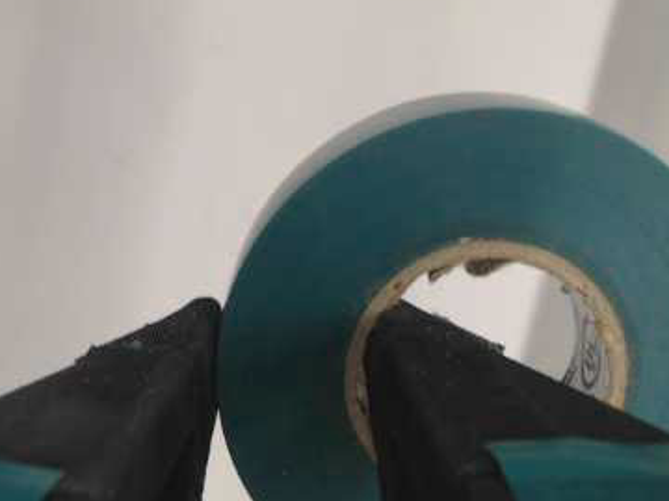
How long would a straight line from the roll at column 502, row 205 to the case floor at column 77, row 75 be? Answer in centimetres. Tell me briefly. ~18.2 centimetres
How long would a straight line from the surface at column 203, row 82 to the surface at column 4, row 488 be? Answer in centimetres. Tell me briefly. ~21.6 centimetres
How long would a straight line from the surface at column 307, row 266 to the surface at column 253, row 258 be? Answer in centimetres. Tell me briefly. ~0.7 centimetres
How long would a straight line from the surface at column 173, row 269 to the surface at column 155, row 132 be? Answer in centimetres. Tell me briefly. ~3.5 centimetres
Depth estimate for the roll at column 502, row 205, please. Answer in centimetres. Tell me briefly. It's roughly 14.2 centimetres from the lens.
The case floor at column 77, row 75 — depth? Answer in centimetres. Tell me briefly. Estimated at 29.8 centimetres.
